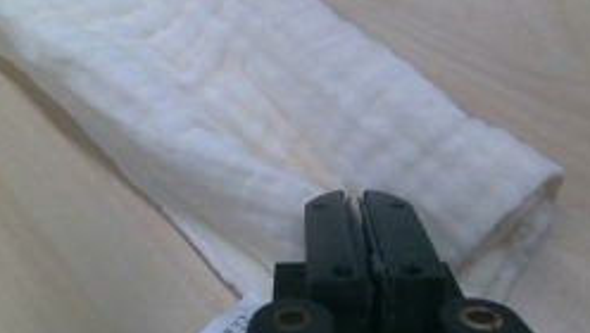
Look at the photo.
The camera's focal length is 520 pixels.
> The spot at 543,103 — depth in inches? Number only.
5.2
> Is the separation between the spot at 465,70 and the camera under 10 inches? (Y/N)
Y
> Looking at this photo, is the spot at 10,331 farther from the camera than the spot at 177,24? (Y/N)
N
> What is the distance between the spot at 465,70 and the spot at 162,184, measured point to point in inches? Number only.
3.4
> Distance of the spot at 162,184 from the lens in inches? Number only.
4.9
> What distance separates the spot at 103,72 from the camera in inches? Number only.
6.0
